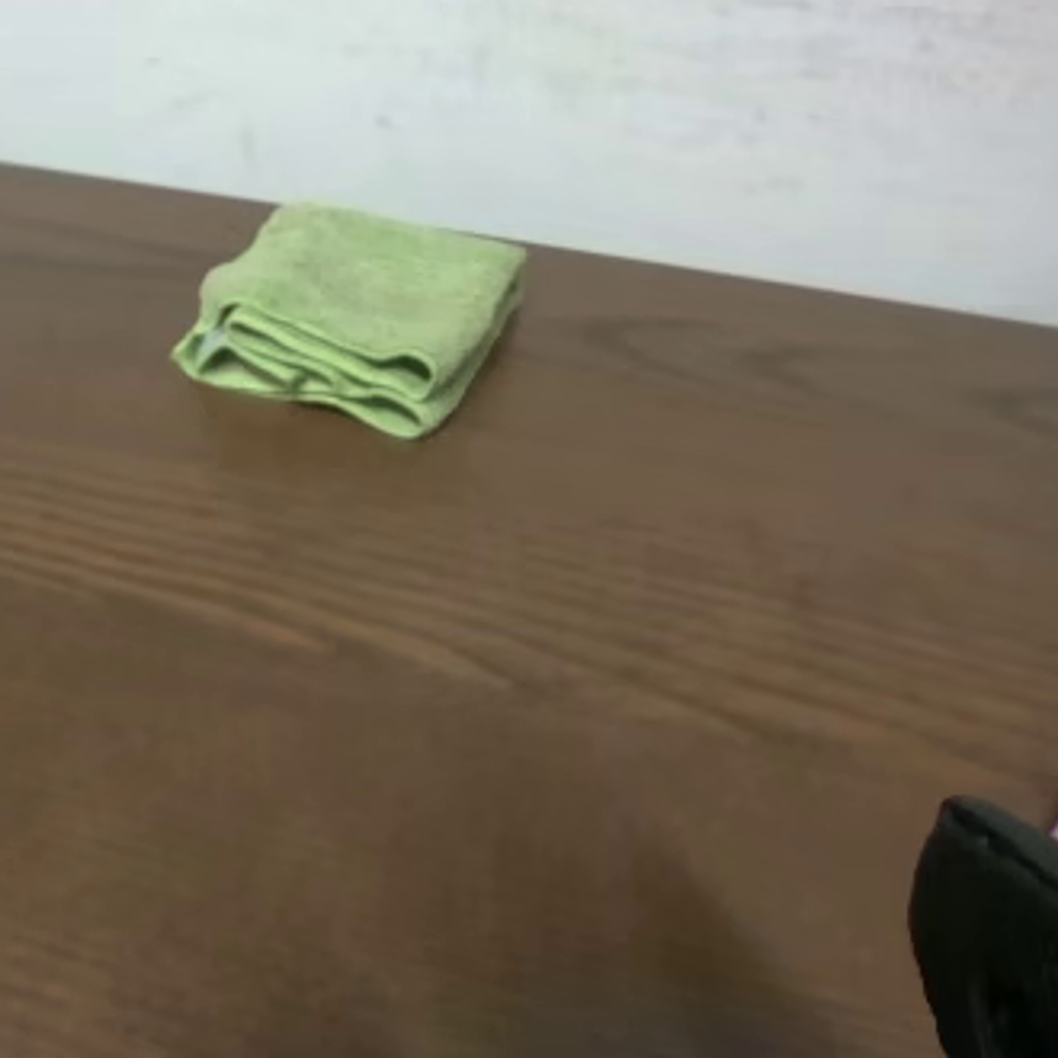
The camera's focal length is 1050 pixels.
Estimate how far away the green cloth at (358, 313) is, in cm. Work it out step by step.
Actual size: about 12.9 cm
Edge pixels: (209, 272), (484, 348)
Apparent size = sqrt((484 - 209)^2 + (348 - 272)^2) = 285 px
Distance from the camera = focal length * actual size / apparent size = 1050 * 12.9 / 285 = 47.5 cm
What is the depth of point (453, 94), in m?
0.616
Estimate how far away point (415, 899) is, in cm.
26.7
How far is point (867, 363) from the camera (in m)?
0.526
